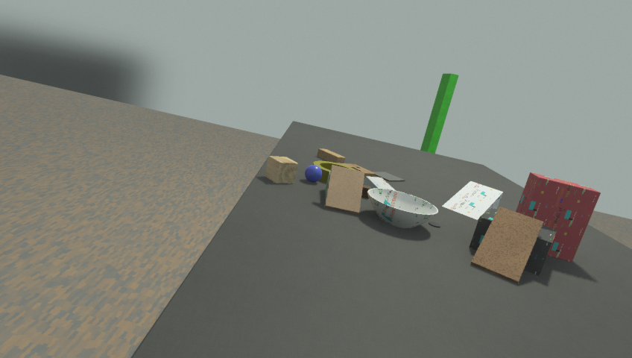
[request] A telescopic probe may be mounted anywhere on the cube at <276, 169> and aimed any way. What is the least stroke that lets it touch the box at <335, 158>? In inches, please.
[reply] 9.9
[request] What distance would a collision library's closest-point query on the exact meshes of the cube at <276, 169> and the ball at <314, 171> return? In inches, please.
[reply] 1.4
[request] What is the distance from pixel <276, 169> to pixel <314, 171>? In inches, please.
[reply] 3.3
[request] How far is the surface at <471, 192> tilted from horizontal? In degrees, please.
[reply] 17
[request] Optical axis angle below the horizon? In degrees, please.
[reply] 14
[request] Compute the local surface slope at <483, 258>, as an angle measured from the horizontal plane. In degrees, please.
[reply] 37
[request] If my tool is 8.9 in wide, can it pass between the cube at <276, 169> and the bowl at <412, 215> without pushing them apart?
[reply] No
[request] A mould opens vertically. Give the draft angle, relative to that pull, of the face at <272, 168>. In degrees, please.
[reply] 0
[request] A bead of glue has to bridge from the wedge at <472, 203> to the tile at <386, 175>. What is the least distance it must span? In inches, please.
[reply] 5.4
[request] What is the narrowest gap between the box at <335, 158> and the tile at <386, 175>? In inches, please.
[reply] 2.6
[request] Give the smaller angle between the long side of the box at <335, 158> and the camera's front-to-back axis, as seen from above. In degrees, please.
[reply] 44
